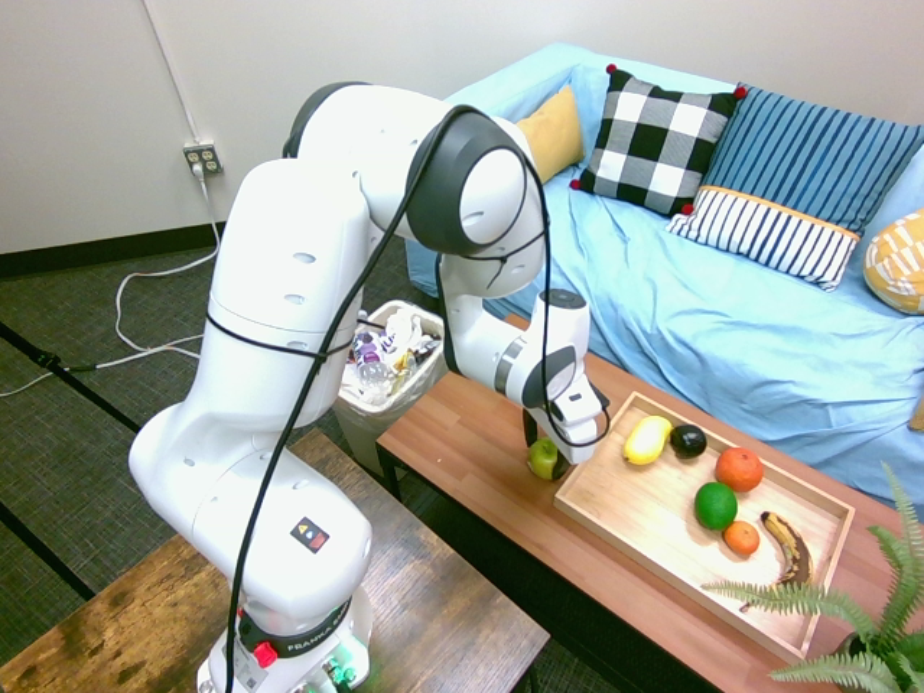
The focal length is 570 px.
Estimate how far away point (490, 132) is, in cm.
39.7
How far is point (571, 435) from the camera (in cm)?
84.4
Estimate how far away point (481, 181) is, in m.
0.393
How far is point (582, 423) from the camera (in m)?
0.849
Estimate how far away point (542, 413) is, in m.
0.933
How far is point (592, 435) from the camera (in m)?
0.856
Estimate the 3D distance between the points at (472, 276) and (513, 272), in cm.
4.8
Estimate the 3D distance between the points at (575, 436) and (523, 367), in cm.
16.8
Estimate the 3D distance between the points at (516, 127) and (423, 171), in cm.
16.3
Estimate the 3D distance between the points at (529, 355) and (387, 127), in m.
0.400
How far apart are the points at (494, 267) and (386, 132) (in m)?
0.196
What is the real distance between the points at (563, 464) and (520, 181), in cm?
62.1
